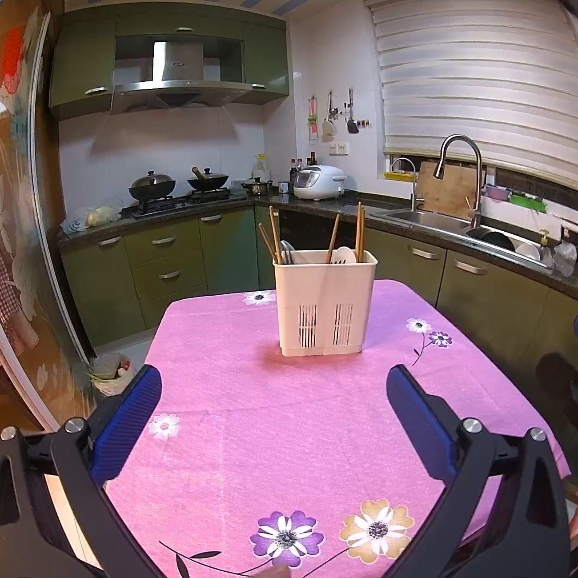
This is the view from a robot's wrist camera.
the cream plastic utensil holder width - 135 millimetres
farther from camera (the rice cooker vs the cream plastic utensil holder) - the rice cooker
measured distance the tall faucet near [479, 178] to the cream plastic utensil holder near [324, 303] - 1142 millimetres
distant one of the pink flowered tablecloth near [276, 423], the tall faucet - the tall faucet
